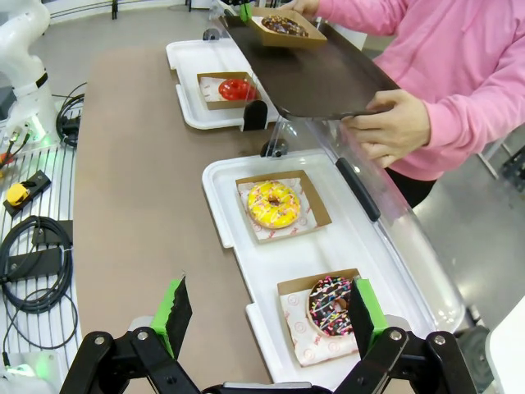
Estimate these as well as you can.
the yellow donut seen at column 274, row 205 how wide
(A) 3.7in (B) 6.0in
A
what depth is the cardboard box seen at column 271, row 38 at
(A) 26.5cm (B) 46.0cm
B
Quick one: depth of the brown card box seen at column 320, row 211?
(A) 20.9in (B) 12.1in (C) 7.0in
A
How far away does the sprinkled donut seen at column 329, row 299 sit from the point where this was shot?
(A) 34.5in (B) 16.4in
B
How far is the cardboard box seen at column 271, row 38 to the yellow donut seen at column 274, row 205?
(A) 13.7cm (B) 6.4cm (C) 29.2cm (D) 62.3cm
C
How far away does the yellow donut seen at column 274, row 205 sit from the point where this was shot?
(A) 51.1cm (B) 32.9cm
A
